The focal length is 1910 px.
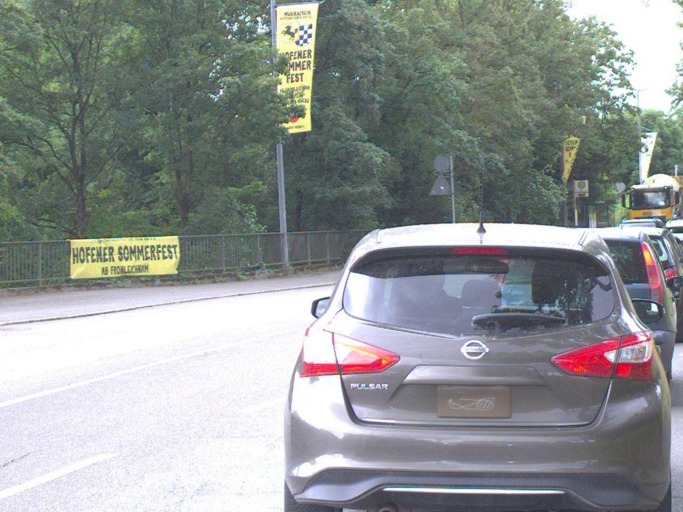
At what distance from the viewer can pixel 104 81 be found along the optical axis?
48.9 metres

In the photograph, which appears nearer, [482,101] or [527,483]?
[527,483]

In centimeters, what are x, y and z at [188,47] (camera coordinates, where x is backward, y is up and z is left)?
(-5140, 555, 408)

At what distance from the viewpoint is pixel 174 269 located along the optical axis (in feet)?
153

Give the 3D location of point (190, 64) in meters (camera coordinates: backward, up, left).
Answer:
(-49.56, 4.90, 3.89)

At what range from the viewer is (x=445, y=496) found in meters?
8.10

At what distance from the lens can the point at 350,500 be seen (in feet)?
27.0

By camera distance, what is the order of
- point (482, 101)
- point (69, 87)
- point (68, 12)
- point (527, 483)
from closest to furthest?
point (527, 483) → point (68, 12) → point (69, 87) → point (482, 101)

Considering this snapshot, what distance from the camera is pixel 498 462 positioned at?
8043 millimetres

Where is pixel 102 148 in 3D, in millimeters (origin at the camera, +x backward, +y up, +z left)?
(-49072, 2734, 6089)

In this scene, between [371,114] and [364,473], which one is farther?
[371,114]

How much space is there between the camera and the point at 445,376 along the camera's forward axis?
26.8 ft

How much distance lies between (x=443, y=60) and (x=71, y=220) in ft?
61.6

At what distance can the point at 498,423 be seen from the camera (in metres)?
8.18

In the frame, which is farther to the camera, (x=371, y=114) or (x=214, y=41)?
(x=371, y=114)

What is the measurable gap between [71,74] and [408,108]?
18608 millimetres

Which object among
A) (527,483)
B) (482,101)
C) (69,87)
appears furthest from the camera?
(482,101)

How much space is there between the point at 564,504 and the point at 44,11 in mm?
40475

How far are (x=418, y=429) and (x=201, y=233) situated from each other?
1664 inches

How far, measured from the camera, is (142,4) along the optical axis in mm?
51152

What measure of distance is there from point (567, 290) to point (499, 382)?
522 mm

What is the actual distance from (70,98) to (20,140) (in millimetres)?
2586

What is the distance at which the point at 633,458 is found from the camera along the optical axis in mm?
8096
